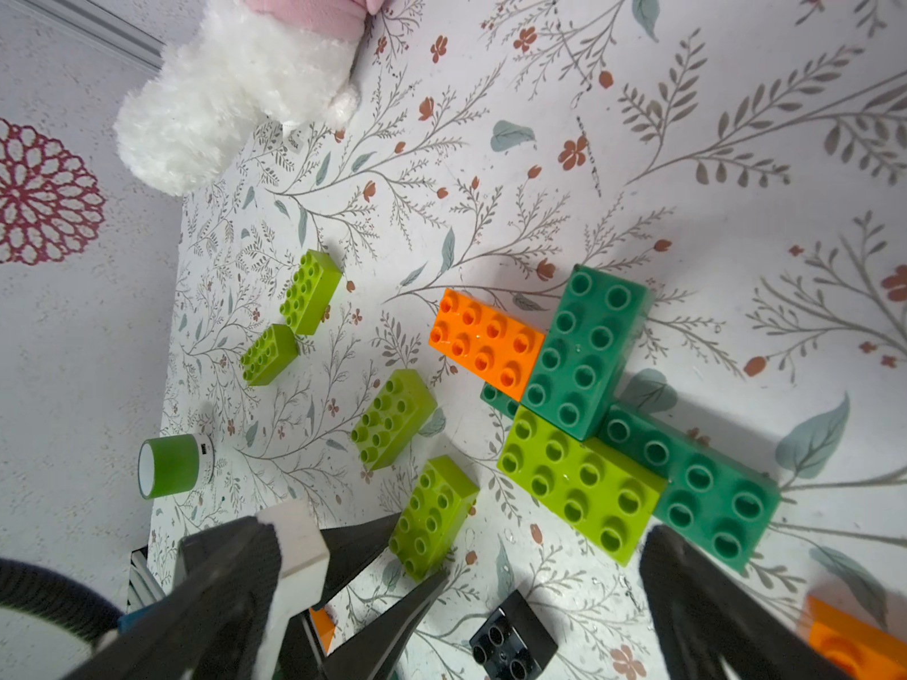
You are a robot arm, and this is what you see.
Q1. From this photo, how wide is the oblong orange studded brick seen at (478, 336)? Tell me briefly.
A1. The breadth of the oblong orange studded brick seen at (478, 336) is about 1.2 inches.

